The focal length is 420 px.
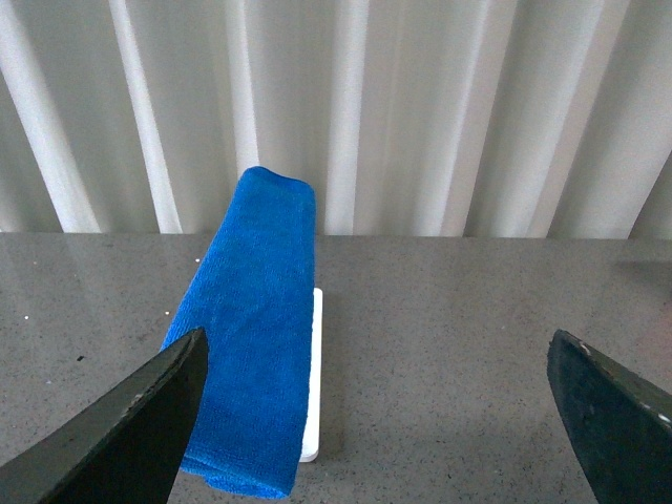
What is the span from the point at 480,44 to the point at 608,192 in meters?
0.37

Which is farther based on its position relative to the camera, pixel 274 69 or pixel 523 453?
pixel 274 69

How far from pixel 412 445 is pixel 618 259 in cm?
54.6

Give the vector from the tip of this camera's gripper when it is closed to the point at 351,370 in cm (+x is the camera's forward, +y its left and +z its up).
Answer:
(36.6, -0.9, -10.3)

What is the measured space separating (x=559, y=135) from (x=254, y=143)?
457 mm

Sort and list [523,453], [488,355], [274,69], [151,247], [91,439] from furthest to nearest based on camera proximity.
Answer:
[151,247] > [274,69] > [488,355] > [523,453] > [91,439]

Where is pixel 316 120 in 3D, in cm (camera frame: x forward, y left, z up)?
(63.6, 2.8, 21.0)

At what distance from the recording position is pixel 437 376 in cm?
46.6

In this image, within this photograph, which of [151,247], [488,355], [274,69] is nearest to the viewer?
[488,355]

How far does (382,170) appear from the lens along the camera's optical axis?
67.7 cm

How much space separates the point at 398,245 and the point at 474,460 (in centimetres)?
38.9

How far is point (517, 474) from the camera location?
0.37 metres

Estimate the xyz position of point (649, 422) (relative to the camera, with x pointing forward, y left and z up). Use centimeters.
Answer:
(7.1, -5.4, -2.8)

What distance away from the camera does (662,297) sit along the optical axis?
0.62 metres

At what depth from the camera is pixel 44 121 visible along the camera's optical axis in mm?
595

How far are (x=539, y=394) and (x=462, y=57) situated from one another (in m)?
0.44

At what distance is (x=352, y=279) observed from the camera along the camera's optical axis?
619 mm

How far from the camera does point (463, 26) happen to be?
0.55 m

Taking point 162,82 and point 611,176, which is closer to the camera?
point 162,82

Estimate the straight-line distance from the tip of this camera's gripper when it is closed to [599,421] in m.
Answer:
0.05

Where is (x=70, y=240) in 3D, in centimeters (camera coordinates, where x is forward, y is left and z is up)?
(68.0, 43.3, 2.8)

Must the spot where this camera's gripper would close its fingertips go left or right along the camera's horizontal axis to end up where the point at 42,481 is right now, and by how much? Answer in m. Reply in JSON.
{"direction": "left", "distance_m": 0.049}

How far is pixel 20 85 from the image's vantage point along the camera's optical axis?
22.37 inches

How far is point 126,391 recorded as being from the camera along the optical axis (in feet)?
0.25

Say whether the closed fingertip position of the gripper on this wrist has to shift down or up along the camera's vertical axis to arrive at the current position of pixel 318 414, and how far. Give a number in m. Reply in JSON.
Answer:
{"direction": "down", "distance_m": 0.133}

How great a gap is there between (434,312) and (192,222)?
1.381 feet

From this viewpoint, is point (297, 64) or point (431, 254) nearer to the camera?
point (297, 64)
